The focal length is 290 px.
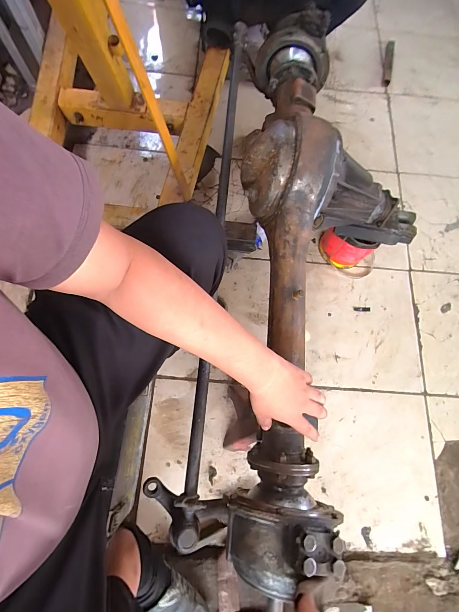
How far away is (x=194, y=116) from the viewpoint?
846 mm

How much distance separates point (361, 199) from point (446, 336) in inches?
20.49

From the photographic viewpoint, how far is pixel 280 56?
67.7cm

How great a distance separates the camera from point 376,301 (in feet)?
2.887

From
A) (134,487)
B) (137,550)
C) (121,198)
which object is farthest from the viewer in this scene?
(121,198)

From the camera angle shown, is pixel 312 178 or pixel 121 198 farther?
pixel 121 198

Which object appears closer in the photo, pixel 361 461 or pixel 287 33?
pixel 287 33

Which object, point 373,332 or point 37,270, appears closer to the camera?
point 37,270

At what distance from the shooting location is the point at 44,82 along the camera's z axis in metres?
0.851

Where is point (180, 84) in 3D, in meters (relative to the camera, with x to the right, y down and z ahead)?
(-0.179, -0.809, 1.050)

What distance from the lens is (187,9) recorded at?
1.037 meters

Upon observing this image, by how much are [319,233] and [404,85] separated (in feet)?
2.025

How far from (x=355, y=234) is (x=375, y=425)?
524mm

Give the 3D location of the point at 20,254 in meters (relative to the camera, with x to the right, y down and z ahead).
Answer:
(-0.141, -0.035, 0.194)

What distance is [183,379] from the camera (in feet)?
2.735

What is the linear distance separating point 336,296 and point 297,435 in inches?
20.50

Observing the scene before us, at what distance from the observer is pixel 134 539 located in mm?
636

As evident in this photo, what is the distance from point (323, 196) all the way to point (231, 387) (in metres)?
0.543

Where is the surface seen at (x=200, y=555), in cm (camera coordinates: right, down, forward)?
(-7.0, 60.4, 69.5)

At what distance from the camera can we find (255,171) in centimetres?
62.6

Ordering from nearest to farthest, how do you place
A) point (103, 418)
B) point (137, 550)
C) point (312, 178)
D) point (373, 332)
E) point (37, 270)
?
point (37, 270), point (103, 418), point (312, 178), point (137, 550), point (373, 332)

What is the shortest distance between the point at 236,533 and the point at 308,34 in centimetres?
97.8

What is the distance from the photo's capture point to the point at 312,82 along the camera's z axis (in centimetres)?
65.1
